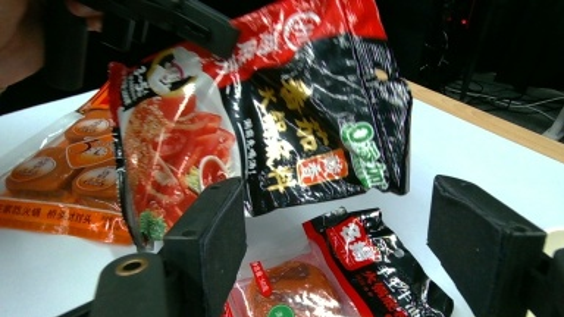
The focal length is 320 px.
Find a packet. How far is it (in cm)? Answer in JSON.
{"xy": [312, 140], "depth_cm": 20.2}
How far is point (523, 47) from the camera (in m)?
1.765
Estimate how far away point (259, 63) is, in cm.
21.3
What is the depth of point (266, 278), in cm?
21.8
